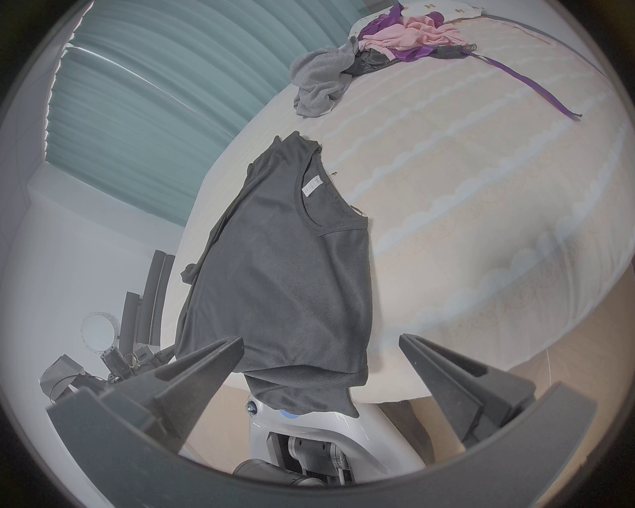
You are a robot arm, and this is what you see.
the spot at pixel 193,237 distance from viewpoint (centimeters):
64
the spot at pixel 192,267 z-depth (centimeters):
46
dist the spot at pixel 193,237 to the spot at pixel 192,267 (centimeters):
26
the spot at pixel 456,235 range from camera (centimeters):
12
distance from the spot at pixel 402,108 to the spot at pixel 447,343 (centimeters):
30
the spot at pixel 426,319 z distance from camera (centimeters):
11
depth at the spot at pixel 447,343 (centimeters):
10
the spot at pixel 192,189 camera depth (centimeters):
176
